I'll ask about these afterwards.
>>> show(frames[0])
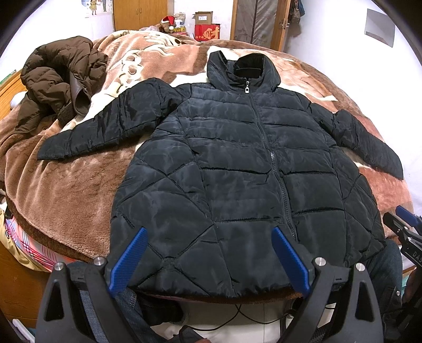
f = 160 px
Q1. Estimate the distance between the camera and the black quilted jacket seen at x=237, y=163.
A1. 26.8cm

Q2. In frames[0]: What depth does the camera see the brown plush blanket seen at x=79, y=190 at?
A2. 24.2cm

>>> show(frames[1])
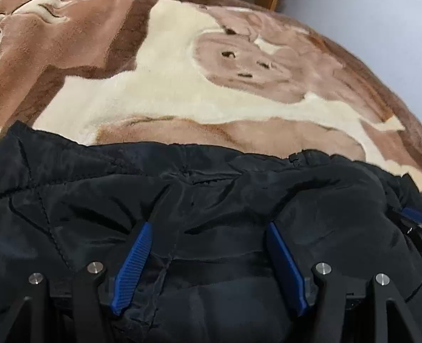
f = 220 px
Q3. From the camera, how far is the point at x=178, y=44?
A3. 38.3cm

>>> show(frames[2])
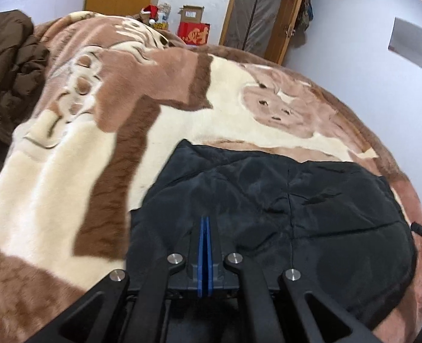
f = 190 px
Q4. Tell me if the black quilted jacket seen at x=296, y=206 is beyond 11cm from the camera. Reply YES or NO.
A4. YES

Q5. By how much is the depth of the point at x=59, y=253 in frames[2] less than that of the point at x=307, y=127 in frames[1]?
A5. 16.6cm

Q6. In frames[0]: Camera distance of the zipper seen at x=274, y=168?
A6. 26.8cm

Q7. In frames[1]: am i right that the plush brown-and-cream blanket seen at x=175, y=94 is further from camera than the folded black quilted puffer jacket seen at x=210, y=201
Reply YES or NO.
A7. YES

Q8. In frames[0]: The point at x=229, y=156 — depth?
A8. 27.5cm

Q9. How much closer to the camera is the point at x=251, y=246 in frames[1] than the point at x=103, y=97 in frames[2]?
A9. 20.2cm

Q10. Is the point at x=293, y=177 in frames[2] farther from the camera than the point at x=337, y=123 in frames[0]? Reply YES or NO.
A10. NO

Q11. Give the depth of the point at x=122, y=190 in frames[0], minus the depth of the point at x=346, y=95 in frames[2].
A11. -111.7cm

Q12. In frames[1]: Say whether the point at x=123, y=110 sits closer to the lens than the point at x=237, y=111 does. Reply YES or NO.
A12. YES

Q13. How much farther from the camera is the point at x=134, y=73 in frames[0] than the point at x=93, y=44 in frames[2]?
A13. 19.0cm

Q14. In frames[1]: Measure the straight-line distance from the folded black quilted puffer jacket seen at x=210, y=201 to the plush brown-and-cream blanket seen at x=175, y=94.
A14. 20.7cm

